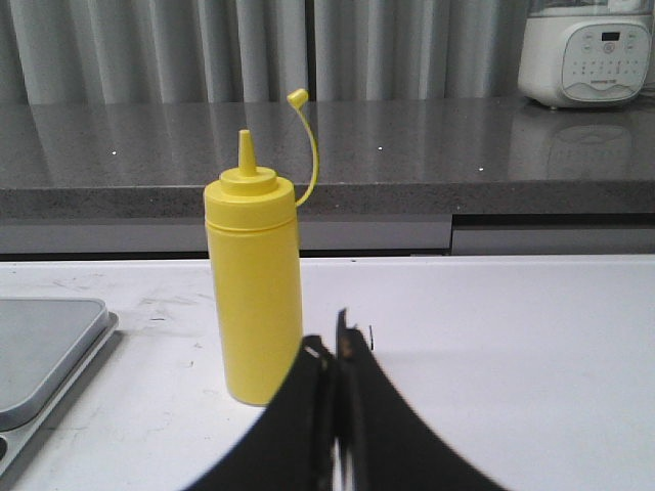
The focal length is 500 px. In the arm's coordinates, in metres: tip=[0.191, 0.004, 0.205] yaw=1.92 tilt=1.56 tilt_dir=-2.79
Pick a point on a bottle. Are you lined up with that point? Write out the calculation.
Bottle: pixel (253, 277)
Where the gripper would land if lowered vertically: below the image
Error right in the image ≈ -0.056 m
Error up in the image ≈ 0.203 m
Image right, in the arm's axes = (cos(yaw), sin(yaw)) = (cos(1.92), sin(1.92)) = (-0.342, 0.940)
Image up, in the arm's axes = (-sin(yaw), cos(yaw)) = (-0.940, -0.342)
Move = error right * image right + error up * image up = -0.056 * (-0.342, 0.940) + 0.203 * (-0.940, -0.342) = (-0.172, -0.122) m
Target = tip + move = (0.191, 0.004) + (-0.172, -0.122) = (0.019, -0.118) m
Distance to move = sqrt((-0.172)^2 + (-0.122)^2) = 0.211 m
Lined up (within 0.02 m)? 0.211 >= 0.02, so no
